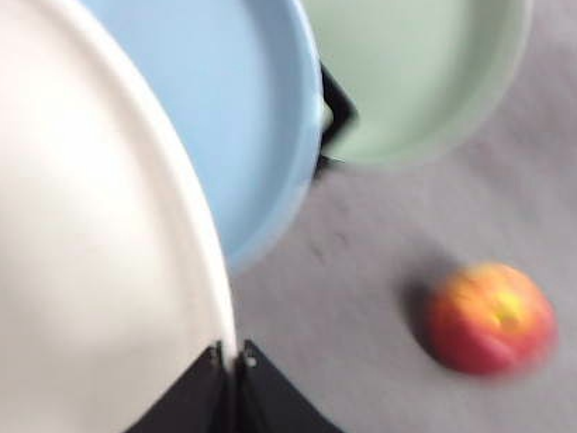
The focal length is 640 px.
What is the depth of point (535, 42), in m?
0.59
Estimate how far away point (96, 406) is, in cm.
15.2
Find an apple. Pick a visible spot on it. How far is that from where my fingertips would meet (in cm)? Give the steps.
Where the fingertips would meet: at (231, 363), depth ≈ 13.3 cm
Apple: at (491, 318), depth ≈ 39.2 cm
Forward = object depth - fingertip depth = 39.2 - 13.3 = 25.9 cm
Right of the fingertips ≈ 15.9 cm
Down from the fingertips ≈ 2.4 cm
Distance = sqrt(forward^2 + right^2 + down^2) = sqrt(25.9^2 + 15.9^2 + 2.4^2) = 30.5 cm
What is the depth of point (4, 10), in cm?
14.9
